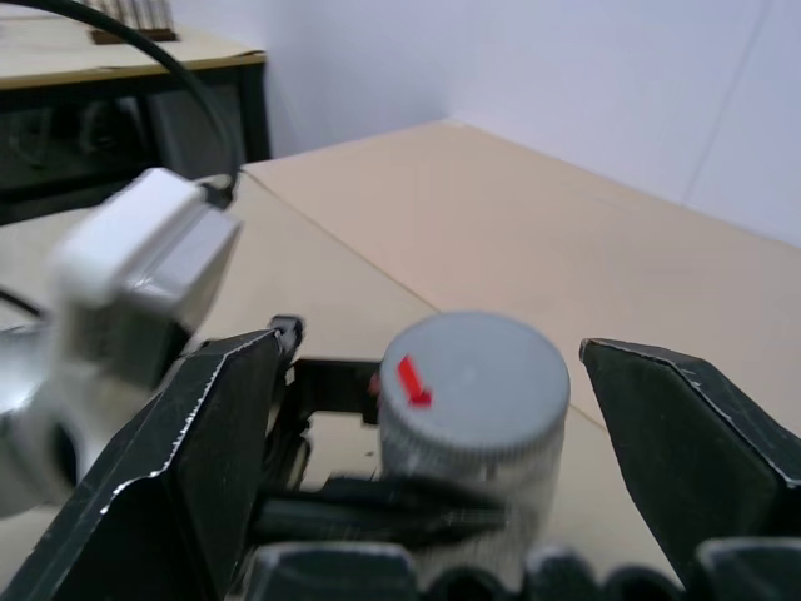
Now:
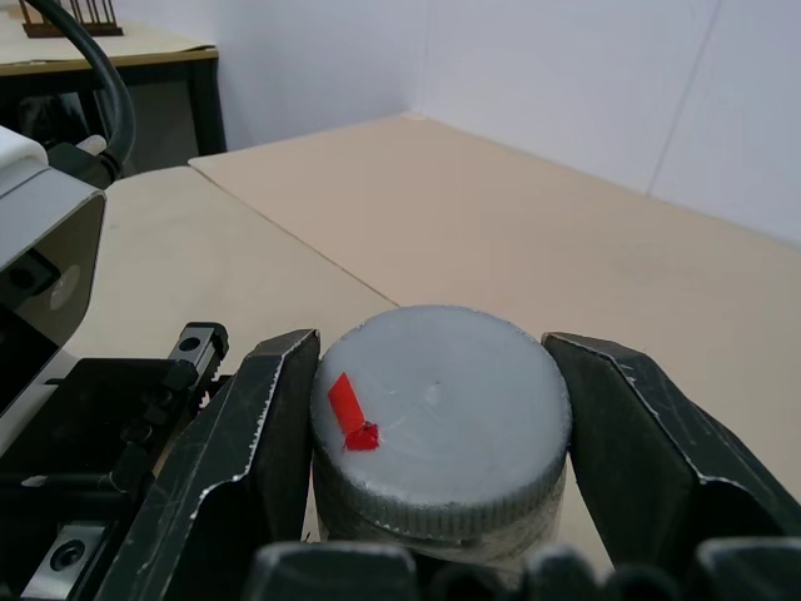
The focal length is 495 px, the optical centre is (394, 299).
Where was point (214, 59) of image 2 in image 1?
[262, 64]
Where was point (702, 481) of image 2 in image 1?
on the gripper
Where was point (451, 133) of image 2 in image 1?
[489, 140]
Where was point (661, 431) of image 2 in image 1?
on the gripper
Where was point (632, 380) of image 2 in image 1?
on the gripper
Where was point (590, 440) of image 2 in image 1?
on the gripper
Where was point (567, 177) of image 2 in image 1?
[602, 186]
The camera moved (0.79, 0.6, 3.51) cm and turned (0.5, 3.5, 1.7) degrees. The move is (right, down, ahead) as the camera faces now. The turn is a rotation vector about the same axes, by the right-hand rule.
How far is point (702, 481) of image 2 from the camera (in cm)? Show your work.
In image 1: it moves with the camera, so can't triangulate
Estimated depth ≈ 5.8 cm
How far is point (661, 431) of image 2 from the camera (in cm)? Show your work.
In image 1: it moves with the camera, so can't triangulate
Estimated depth ≈ 6.2 cm
